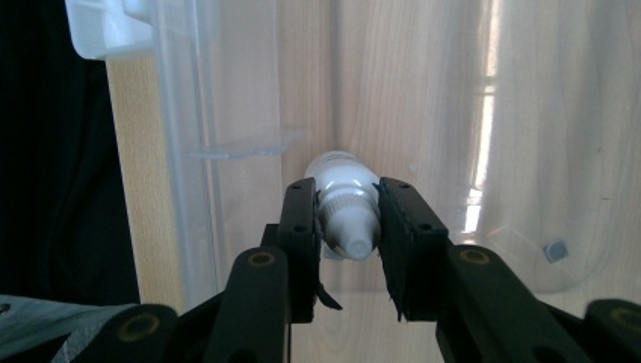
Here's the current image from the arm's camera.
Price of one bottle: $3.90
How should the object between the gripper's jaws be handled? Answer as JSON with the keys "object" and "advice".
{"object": "small white bottle", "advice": "Grip it gently but firmly so that it neither slips nor gets squeezed, and keep it steady while moving it."}
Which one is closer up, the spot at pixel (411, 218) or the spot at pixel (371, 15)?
The spot at pixel (411, 218)
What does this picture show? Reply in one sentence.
A black two-fingered gripper holds a small white bottle over a clear plastic container on a light wood-grain surface.
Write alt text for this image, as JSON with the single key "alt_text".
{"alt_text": "View from above of black gripper jaws closed around a white bottle with a ridged cap, with a transparent plastic bin and pale wood grain behind."}
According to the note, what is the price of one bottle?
$3.90
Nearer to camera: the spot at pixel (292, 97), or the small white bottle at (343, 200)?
The small white bottle at (343, 200)
